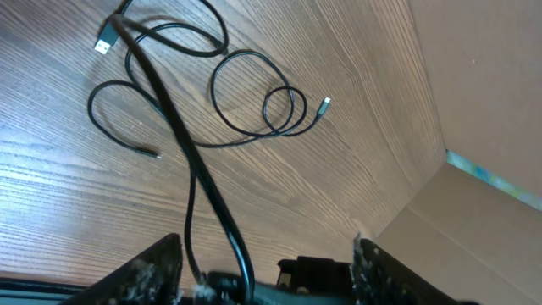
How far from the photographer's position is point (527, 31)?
0.401m

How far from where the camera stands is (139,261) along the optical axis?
0.071 meters

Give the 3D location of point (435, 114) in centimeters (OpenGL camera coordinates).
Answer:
(46.2, 10.8, -77.0)

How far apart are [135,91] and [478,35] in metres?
0.550

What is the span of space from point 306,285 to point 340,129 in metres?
0.448

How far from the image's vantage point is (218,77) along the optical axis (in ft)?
1.282

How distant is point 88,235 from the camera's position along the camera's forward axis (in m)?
0.408

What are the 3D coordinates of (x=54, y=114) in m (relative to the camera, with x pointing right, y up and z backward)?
(-0.249, 0.044, -0.311)

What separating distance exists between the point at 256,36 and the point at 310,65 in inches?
4.59

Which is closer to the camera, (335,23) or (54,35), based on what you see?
(54,35)

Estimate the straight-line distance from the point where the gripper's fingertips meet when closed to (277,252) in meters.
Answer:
0.640

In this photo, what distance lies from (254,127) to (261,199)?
6.76 inches

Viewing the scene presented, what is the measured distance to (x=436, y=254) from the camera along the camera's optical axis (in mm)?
870

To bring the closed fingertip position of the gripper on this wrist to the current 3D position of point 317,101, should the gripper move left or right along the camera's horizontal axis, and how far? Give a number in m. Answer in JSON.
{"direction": "right", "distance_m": 0.085}

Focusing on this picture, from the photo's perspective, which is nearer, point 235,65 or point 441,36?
point 235,65

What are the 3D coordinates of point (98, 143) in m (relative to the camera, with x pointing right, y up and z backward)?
(-0.223, 0.012, -0.351)

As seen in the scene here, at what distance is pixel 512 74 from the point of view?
0.481 metres

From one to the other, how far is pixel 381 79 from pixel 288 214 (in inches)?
14.22

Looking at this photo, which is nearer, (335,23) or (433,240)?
(335,23)

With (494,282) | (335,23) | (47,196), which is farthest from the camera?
(494,282)

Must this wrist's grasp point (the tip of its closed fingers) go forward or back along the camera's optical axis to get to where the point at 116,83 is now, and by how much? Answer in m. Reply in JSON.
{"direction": "forward", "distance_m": 0.232}

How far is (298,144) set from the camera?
21.40 inches

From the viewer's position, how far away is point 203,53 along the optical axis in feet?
1.189

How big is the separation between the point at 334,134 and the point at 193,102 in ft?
1.027

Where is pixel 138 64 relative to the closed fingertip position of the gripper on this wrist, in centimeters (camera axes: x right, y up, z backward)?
(-16.0, 14.0, -23.4)

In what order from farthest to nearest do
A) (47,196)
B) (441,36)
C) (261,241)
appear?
(261,241), (441,36), (47,196)

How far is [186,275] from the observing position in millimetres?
564
